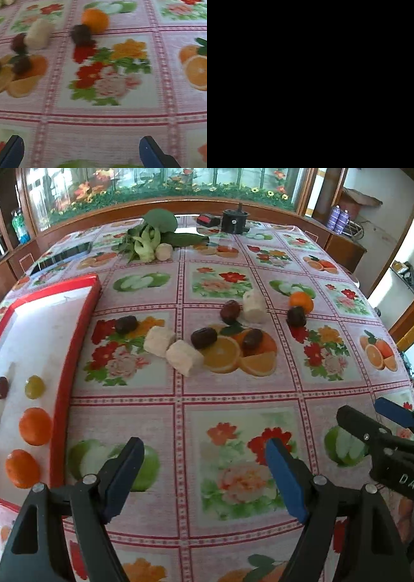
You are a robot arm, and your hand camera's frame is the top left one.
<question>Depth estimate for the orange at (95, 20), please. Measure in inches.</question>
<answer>7.8 inches</answer>
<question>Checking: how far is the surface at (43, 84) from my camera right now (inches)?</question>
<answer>7.1 inches</answer>
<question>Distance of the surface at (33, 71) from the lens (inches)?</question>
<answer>7.6 inches</answer>
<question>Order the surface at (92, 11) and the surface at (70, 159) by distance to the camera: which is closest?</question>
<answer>The surface at (70, 159)</answer>
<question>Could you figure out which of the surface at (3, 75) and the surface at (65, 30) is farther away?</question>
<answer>The surface at (65, 30)</answer>
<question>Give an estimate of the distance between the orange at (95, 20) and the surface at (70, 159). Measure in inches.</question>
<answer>6.1 inches</answer>
